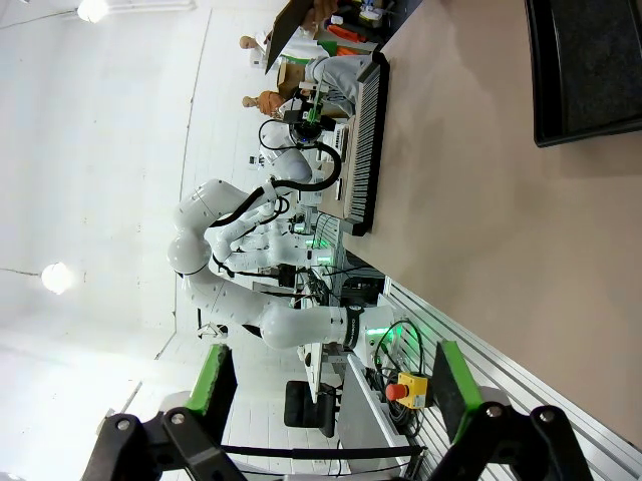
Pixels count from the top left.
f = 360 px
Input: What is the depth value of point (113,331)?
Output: 5.05 meters.
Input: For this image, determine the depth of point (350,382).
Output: 1.26 meters.
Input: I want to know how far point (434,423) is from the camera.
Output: 0.73 meters.
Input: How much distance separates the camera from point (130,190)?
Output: 4.95 meters.
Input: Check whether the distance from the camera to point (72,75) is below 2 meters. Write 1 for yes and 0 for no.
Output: 0
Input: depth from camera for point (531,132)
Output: 0.32 meters.
